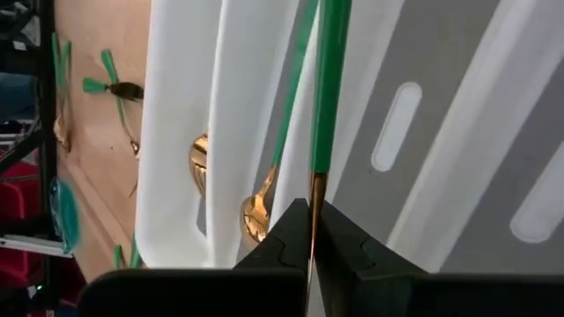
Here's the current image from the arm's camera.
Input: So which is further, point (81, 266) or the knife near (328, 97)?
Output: For point (81, 266) versus the knife near (328, 97), the deeper object is point (81, 266).
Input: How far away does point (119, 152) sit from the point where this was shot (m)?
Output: From the viewpoint of this photo, point (119, 152) is 0.367 m away.
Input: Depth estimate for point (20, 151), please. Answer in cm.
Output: Seen from the camera, point (20, 151) lies at a depth of 55.8 cm.
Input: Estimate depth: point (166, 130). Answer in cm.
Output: The camera sees point (166, 130) at a depth of 20.4 cm.
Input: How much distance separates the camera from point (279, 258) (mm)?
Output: The range from the camera to point (279, 258) is 62 mm.
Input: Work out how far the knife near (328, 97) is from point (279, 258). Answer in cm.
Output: In the real scene, the knife near (328, 97) and point (279, 258) are separated by 4.2 cm, point to point.
